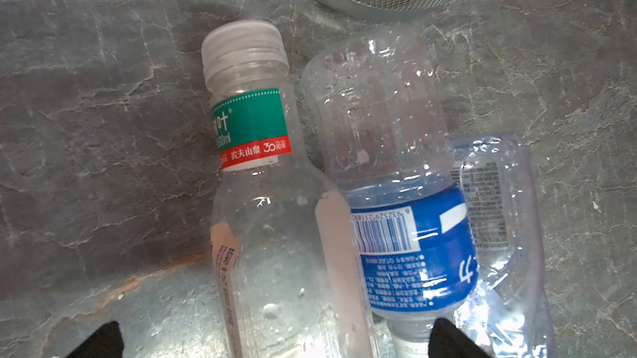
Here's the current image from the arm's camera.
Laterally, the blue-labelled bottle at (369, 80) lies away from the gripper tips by four centimetres to the right.
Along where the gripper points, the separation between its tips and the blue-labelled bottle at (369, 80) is eight centimetres.
